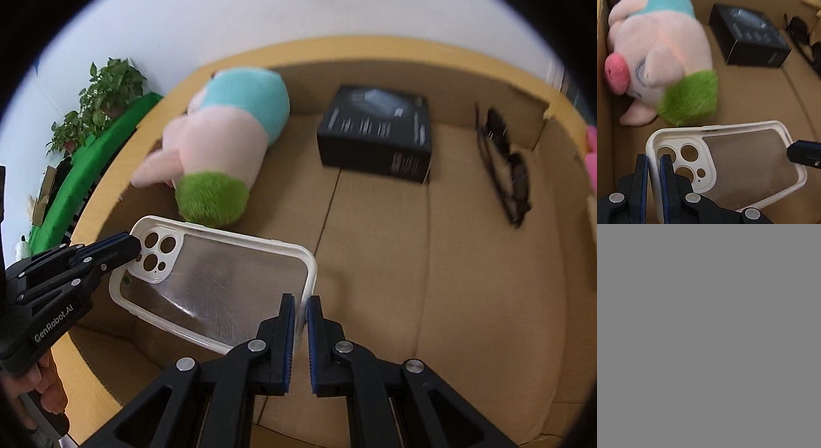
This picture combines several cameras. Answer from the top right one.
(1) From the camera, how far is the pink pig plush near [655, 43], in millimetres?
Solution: 141 mm
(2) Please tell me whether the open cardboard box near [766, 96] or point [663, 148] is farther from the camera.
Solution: the open cardboard box near [766, 96]
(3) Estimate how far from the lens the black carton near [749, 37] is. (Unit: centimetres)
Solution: 24.6 cm
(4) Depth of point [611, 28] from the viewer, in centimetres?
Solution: 16.7 cm
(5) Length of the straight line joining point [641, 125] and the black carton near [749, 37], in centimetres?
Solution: 18.0 cm
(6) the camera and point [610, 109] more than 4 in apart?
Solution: yes
